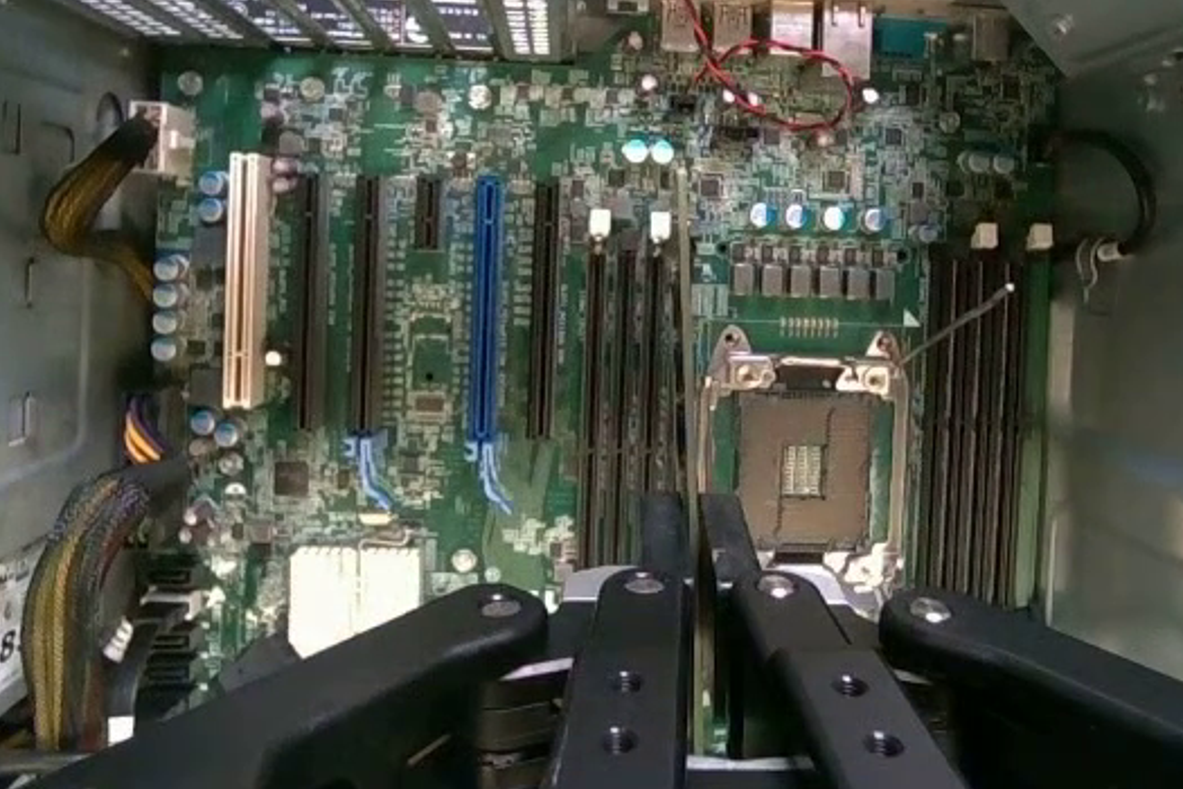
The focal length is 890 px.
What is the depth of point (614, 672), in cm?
8.9
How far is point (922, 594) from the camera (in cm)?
10.7
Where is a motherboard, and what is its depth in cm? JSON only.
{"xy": [449, 282], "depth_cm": 31.6}
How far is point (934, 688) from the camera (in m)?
0.10
